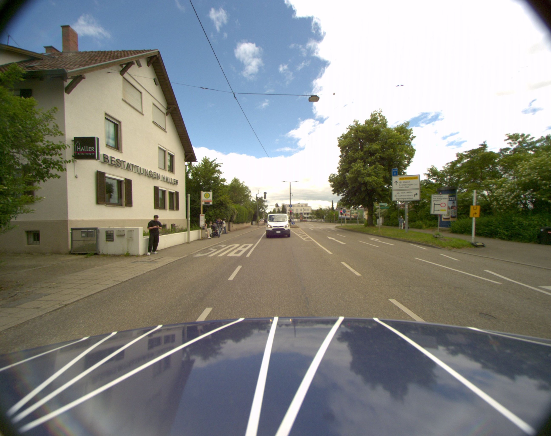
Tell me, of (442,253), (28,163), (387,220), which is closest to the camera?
(28,163)

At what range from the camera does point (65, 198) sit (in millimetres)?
8106

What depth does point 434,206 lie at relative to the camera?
12.1m

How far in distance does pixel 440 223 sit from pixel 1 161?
26.3 metres

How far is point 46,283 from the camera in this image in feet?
16.8

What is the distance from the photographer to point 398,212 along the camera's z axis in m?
29.2

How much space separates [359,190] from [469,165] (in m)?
11.0

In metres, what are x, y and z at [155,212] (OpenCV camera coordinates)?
(-8.64, -0.55, 13.80)

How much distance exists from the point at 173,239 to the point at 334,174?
851 inches

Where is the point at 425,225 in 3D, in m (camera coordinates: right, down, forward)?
(17.06, 0.65, 22.12)

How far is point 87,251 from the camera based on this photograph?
316 inches

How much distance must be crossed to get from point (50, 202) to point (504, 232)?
23.4 m

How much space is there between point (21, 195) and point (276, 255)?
7455 millimetres

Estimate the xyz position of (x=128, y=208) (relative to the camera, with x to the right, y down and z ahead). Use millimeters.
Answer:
(-8745, -675, 11391)

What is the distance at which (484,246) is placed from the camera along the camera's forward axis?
1060 centimetres

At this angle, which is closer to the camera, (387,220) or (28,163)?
(28,163)

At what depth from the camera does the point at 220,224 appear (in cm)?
1675

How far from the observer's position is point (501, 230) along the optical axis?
1174cm

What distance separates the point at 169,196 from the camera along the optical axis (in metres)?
16.3

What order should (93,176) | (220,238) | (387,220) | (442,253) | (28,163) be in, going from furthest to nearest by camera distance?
1. (387,220)
2. (220,238)
3. (442,253)
4. (93,176)
5. (28,163)

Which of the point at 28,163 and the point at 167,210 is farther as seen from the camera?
the point at 167,210

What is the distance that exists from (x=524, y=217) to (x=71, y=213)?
24.4m

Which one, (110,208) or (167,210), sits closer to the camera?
(110,208)
